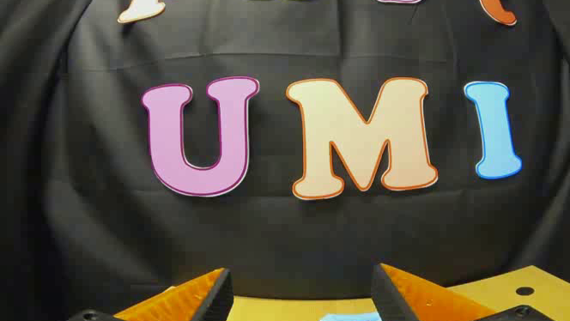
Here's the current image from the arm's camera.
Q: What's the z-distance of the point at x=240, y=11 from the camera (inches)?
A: 26.0 in
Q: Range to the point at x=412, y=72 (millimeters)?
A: 587 mm
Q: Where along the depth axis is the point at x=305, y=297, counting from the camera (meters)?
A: 0.605 m
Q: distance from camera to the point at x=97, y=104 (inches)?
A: 25.9 in
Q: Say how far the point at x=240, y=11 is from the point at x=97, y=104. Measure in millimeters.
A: 516 mm
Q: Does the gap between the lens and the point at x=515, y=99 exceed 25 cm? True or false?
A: true
